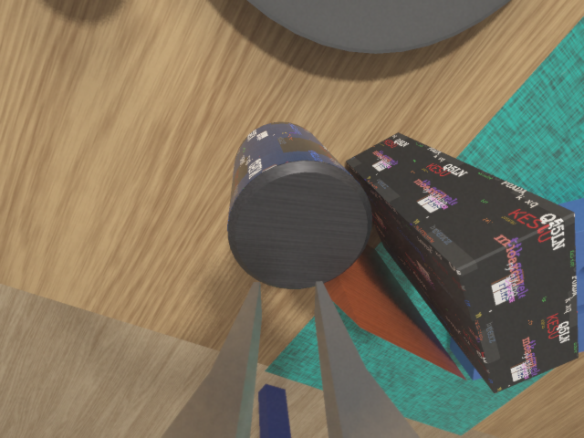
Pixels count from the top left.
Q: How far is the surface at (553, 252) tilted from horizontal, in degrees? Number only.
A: 0
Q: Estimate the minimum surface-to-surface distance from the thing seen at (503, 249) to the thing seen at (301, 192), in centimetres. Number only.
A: 1.7
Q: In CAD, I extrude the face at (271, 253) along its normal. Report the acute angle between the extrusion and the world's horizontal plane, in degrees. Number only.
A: 90
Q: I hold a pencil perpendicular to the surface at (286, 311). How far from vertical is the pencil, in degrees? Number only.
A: 0
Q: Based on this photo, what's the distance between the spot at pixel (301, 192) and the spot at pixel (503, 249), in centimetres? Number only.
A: 8.4
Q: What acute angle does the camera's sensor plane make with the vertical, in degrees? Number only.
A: 62
